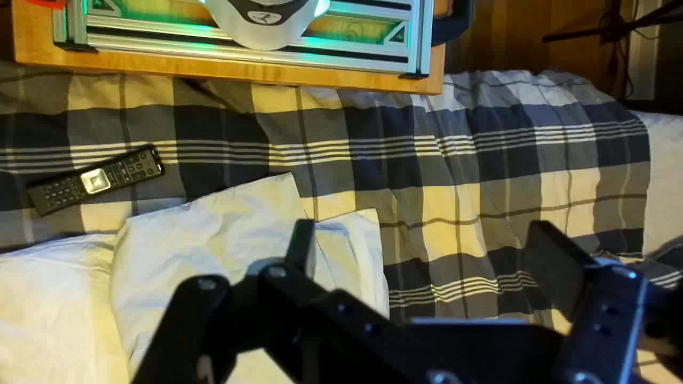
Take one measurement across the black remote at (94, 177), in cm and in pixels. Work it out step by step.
Actual size ≈ 4.6 cm
Opposite edges: (90, 166), (100, 193)
Apparent size = √((100 - 90)² + (193 - 166)²) = 29 px
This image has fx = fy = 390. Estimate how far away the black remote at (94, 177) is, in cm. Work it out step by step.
Depth = focal length × actual size / apparent size = 390 × 4.6 / 29 = 61.9 cm
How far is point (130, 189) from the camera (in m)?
0.647
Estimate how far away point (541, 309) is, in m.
0.828
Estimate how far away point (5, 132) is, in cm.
59.9
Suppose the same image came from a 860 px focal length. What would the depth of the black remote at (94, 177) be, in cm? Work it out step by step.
Depth = focal length × actual size / apparent size = 860 × 4.6 / 29 = 136.4 cm
